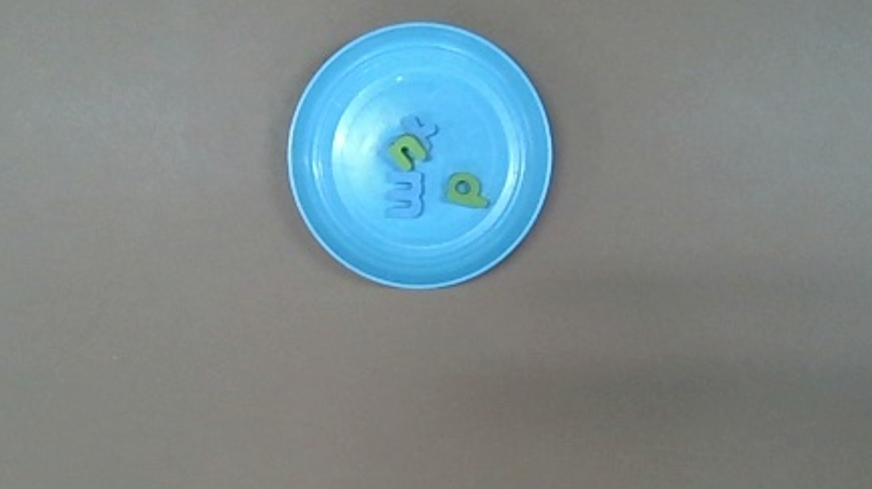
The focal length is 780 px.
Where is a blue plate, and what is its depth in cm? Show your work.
Location: (345, 219)
Edges: (287, 156), (554, 156)
Size in pixels = 554 - 287 = 267 px
True size ~ 20.2 cm
Distance from the camera = focal length * true size / size in pixels = 780 * 20.2 / 267 = 59.0 cm
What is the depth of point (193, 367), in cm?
63.4
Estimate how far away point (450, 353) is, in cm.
62.7
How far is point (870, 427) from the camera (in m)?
0.63
